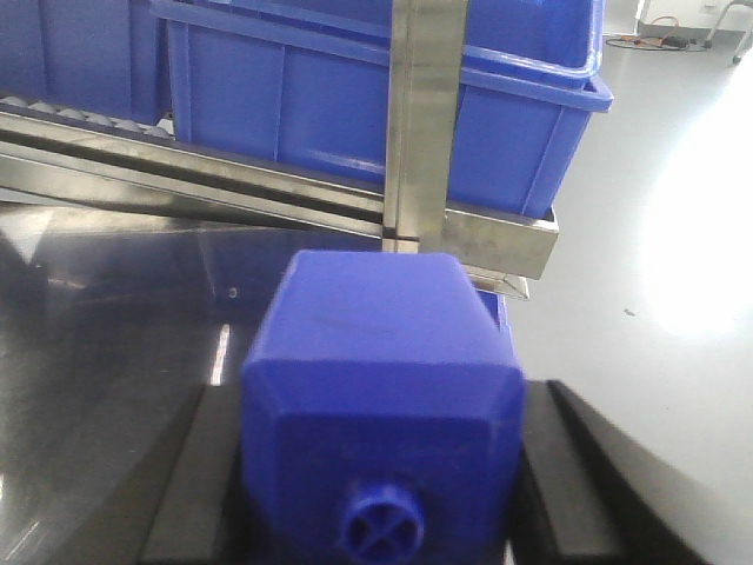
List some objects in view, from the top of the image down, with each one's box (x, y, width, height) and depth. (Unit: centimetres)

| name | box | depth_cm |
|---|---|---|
| blue plastic bin | [0, 0, 169, 124] | 67.6 |
| blue plastic bin | [194, 0, 410, 87] | 80.8 |
| metal frame | [0, 0, 559, 299] | 63.5 |

